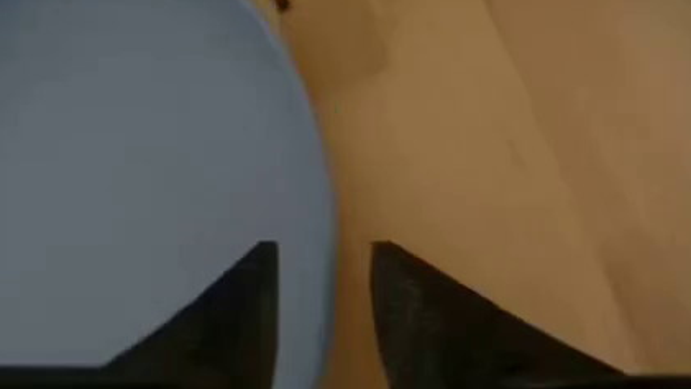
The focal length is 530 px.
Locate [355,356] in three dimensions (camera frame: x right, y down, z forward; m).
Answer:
(0.003, 0.066, 0.221)

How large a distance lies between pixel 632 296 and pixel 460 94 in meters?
0.10

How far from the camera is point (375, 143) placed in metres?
0.23

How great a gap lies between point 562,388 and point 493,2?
21.5 centimetres

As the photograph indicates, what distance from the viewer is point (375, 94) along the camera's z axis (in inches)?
9.29

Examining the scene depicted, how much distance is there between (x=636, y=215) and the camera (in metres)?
0.21

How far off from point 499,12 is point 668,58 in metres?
0.07

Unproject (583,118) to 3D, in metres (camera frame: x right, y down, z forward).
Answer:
(0.094, -0.030, 0.222)

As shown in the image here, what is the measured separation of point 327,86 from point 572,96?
0.331 ft

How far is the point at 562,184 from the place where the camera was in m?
0.22

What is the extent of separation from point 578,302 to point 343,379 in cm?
9.6

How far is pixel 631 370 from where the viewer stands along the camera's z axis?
208 mm

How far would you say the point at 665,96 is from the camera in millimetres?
220

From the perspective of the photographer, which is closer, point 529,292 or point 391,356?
point 391,356

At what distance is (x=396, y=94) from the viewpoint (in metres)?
0.23

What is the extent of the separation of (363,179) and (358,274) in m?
0.04

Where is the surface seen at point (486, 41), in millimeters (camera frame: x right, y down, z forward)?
(60, -65, 232)

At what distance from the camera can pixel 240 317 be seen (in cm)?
7.2

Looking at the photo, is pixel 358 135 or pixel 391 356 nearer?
pixel 391 356

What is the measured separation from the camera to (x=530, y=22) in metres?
0.23

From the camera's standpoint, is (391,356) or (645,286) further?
(645,286)
